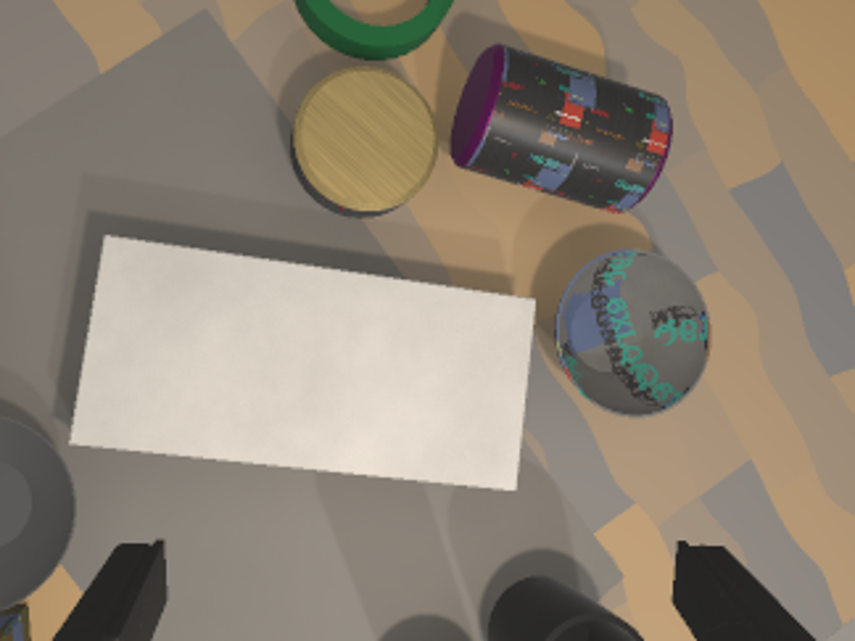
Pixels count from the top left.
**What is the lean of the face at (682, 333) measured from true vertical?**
35 deg

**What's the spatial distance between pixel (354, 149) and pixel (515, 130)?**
9.0 cm

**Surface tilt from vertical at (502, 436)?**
90 deg

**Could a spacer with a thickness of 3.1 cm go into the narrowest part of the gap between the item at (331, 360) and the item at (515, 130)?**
yes

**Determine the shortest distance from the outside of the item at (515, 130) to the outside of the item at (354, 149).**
1.1 cm

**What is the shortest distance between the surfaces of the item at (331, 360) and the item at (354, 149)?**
3.6 cm

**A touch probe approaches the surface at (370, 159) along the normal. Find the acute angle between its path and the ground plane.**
90 deg

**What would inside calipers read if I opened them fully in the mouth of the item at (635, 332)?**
9.6 cm

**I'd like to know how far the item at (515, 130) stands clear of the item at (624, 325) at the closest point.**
2.2 cm

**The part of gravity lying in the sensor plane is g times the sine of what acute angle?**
15 deg

